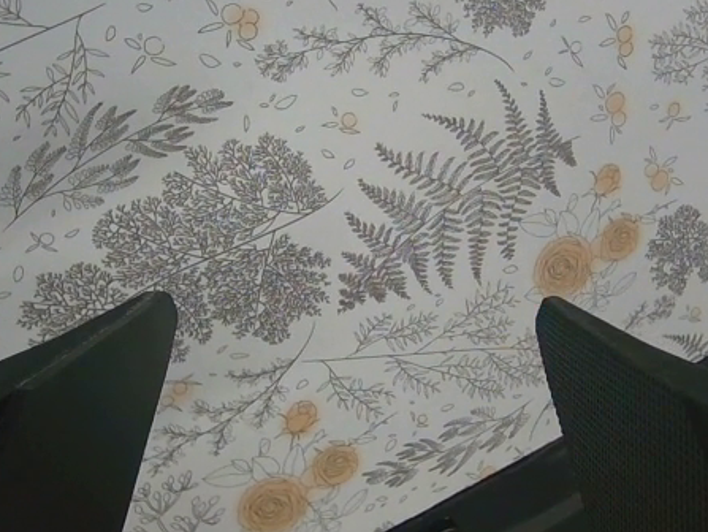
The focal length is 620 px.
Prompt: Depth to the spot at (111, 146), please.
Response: 270 millimeters

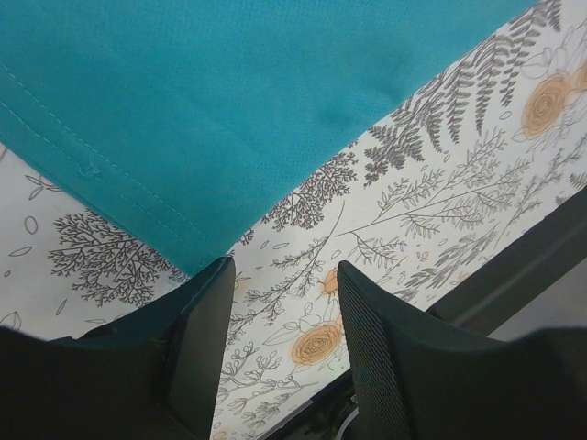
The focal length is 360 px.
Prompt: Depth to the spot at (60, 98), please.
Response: 115 millimeters

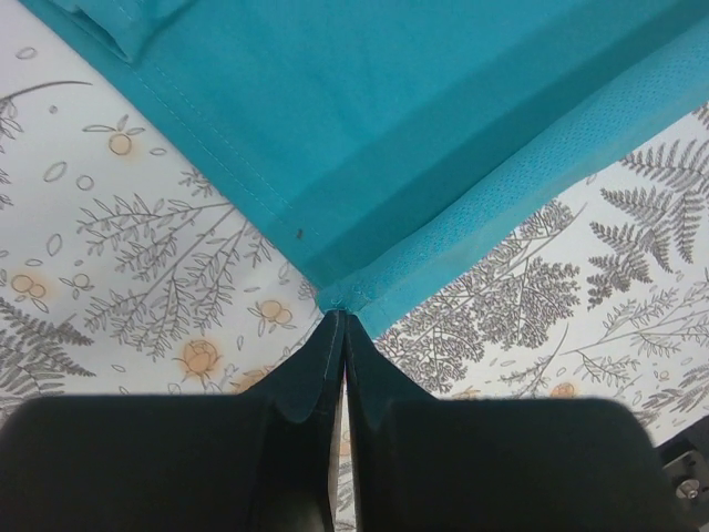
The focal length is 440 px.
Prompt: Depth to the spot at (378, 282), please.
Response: 149 millimeters

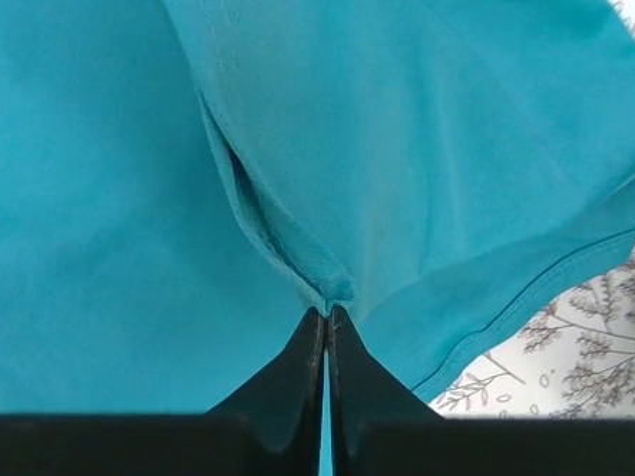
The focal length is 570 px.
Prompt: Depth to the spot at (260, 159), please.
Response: 193 millimeters

